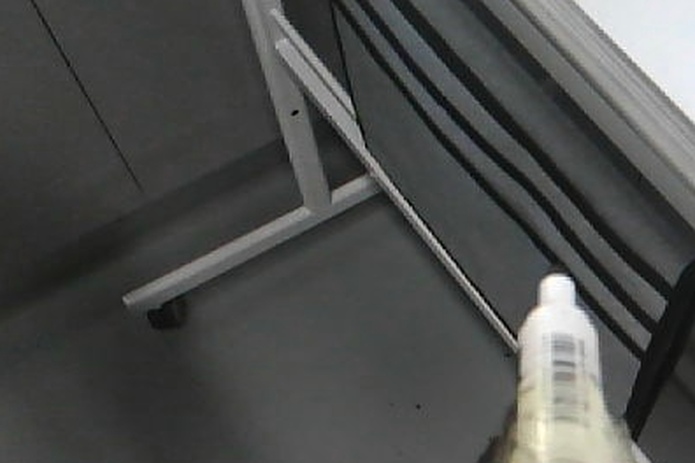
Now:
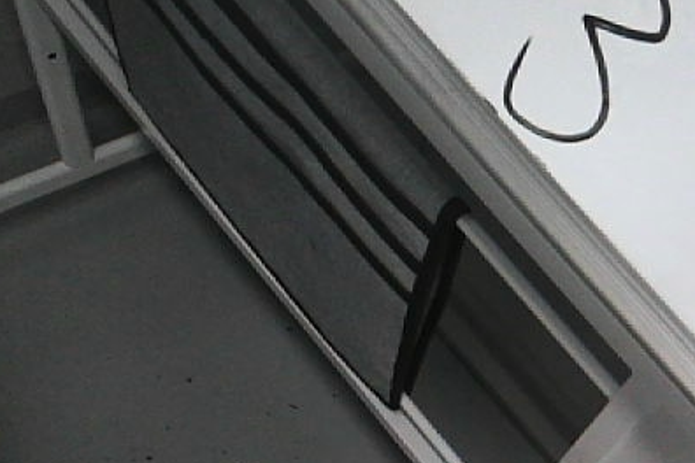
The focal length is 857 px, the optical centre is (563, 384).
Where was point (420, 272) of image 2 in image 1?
[656, 332]
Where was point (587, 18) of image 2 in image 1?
out of view
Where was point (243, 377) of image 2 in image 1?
[464, 402]
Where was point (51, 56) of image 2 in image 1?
[294, 113]
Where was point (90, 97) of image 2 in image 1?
[325, 143]
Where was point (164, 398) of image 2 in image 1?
[395, 424]
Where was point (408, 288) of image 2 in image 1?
[641, 347]
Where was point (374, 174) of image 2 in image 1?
[609, 235]
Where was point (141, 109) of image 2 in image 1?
[374, 161]
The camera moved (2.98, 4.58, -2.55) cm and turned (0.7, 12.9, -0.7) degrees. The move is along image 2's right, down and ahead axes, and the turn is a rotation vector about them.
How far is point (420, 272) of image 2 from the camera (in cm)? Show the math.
In image 1: (656, 332)
Lens distortion: small
Corrected for the turn = (656, 332) rotated by (-0.7, -12.9, 0.7) degrees = (463, 342)
Disparity in y = 342 − 272 = 70 px
Pixels from centre = 342 − 384 = -42 px
Depth = (focal length × move down − pixels from centre × move ahead) ÷ disparity = (857 × 4.58 − (-42) × (-2.55)) ÷ 70 = (3925.06 − 107.1) ÷ 70 = 3817.96 ÷ 70 = 54.5 cm
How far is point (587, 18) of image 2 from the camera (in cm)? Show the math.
In image 1: out of view, so can't triangulate
Depth by eye ≈ 34.6 cm
